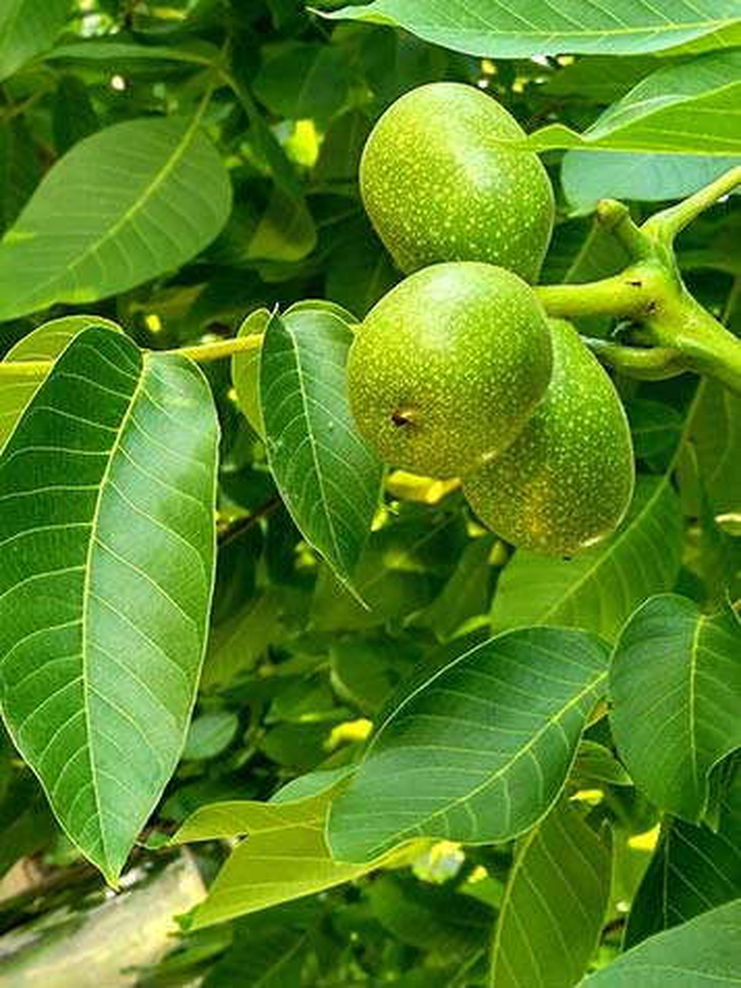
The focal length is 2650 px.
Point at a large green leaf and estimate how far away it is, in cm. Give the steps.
Position in the image: (474, 746)
Edges: (333, 854), (605, 646)
Apparent span = √((605 - 333)² + (854 - 646)²) = 342 px
Actual span ≈ 7.6 cm
Distance = focal length · actual span / apparent span = 2650 · 7.6 / 342 = 58.9 cm
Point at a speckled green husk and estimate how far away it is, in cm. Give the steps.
Position in the image: (561, 461)
Edges: (532, 551), (594, 358)
Apparent span = √((594 - 532)² + (551 - 358)²) = 203 px
Actual span ≈ 4.3 cm
Distance = focal length · actual span / apparent span = 2650 · 4.3 / 203 = 56.1 cm
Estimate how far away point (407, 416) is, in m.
0.537
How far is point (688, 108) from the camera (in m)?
0.489
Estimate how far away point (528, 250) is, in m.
0.581
